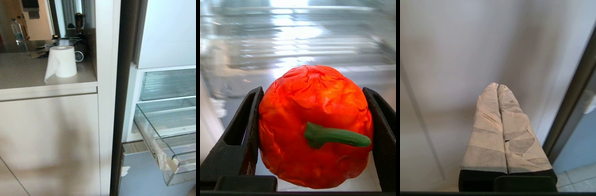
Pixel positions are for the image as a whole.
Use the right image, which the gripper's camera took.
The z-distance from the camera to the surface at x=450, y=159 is 76 cm.
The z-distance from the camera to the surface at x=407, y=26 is 34 cm.
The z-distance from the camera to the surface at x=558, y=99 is 70 cm.
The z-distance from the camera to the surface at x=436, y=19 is 35 cm.
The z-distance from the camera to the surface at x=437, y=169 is 79 cm.
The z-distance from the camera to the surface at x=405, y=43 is 36 cm.
